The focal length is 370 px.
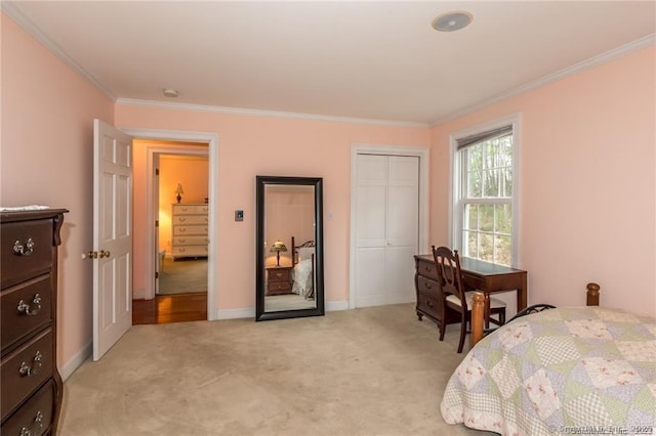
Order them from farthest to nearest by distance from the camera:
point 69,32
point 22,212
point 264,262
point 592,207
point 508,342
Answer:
point 264,262, point 592,207, point 69,32, point 508,342, point 22,212

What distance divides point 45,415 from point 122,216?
2.23 meters

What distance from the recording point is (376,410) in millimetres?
2355

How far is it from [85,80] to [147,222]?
2.30 metres

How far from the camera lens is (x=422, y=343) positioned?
3486mm

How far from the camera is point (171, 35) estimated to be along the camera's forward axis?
2387mm

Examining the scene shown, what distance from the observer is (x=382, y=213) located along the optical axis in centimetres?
480

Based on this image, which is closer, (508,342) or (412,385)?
(508,342)

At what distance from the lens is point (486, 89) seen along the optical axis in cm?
347

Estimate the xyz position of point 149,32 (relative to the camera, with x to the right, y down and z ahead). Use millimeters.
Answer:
(-1127, -1172, 2346)

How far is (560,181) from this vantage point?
306 centimetres

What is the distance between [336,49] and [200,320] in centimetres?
320

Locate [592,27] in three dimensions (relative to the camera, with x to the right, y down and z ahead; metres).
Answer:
(1.62, -1.17, 2.27)

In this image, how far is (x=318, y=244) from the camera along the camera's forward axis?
439 cm

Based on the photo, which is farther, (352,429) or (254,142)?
(254,142)

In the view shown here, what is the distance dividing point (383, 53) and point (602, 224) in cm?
203

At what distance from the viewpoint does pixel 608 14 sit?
2.12 metres

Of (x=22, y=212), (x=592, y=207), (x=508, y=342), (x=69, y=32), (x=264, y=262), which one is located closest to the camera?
(x=22, y=212)

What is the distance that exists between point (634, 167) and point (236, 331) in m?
3.61

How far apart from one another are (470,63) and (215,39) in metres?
1.87

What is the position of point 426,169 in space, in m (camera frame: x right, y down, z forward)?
(1.30, -0.64, 4.91)

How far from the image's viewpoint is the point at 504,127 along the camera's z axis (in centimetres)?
365

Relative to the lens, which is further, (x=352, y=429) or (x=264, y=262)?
(x=264, y=262)
